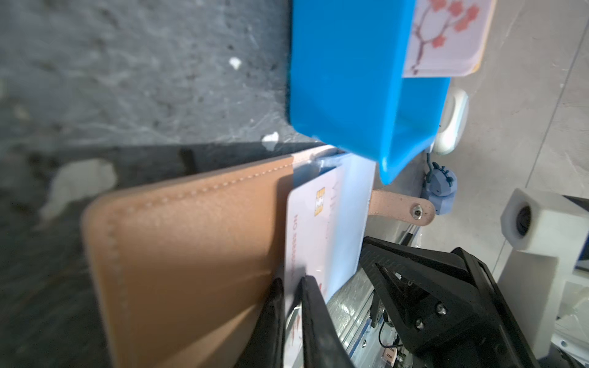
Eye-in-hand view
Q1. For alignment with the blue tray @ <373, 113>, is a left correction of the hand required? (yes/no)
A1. No

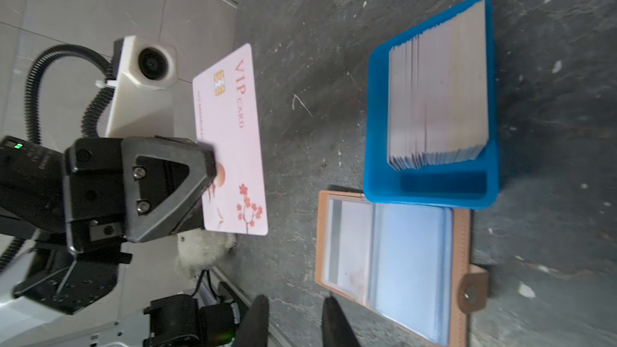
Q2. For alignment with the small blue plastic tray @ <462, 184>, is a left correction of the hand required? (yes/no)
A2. No

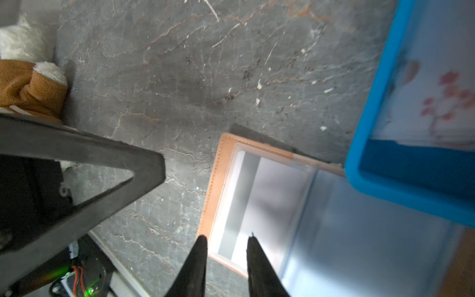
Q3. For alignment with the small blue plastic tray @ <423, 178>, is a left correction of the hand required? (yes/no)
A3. No

